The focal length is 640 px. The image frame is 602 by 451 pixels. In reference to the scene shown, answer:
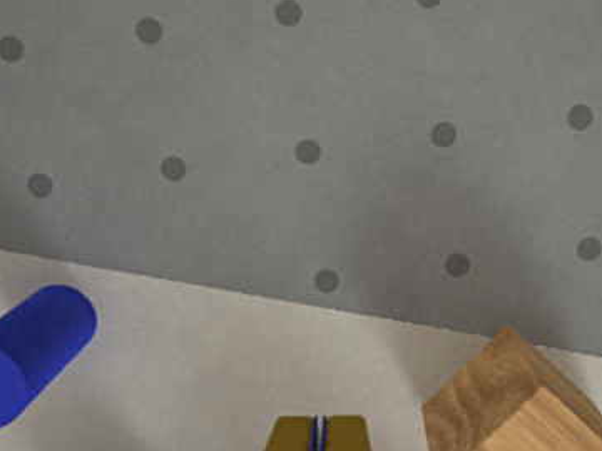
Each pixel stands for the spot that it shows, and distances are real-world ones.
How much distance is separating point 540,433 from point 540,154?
93 millimetres

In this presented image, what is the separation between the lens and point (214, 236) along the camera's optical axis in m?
0.240

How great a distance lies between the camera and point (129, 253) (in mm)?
244

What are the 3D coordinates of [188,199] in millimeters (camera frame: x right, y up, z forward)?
(-40, 10, 237)

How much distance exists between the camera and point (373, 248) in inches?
9.28

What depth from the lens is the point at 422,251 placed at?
235 millimetres

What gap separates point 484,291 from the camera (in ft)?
0.775

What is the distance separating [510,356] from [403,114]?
0.300ft

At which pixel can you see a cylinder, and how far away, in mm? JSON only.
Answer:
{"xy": [14, 358], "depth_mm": 200}

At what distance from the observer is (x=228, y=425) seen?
0.845 feet

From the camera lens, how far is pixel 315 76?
22.2 cm

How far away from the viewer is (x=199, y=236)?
24.0 cm

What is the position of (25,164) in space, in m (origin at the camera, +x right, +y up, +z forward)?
(-0.098, 0.022, 0.239)
